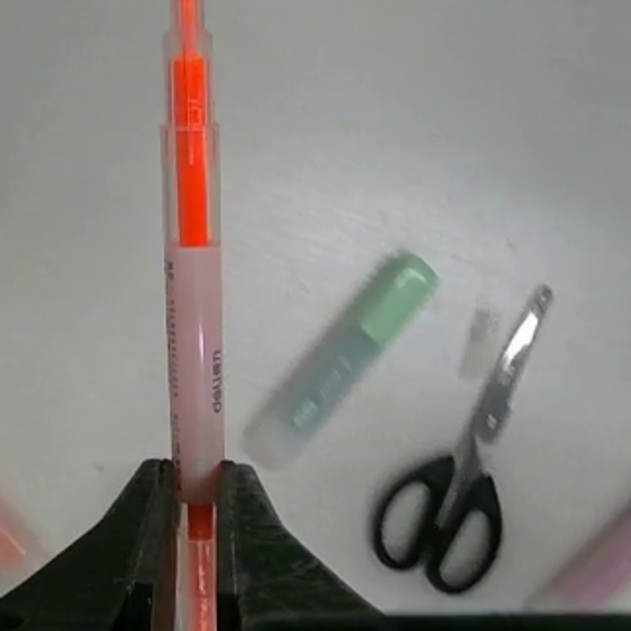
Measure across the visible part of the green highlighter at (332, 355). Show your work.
True span ~ 2.8 cm
Edge pixels: (315, 341), (360, 378)
Apparent span = sqrt((360 - 315)**2 + (378 - 341)**2) = 58 px
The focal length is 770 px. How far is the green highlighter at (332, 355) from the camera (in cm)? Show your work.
Depth = focal length * true span / apparent span = 770 * 2.8 / 58 = 37.2 cm
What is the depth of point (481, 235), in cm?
37.1
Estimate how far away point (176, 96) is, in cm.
12.3
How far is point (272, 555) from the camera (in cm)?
9.5
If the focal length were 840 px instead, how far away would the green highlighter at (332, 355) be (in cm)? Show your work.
Depth = focal length * true span / apparent span = 840 * 2.8 / 58 = 40.6 cm
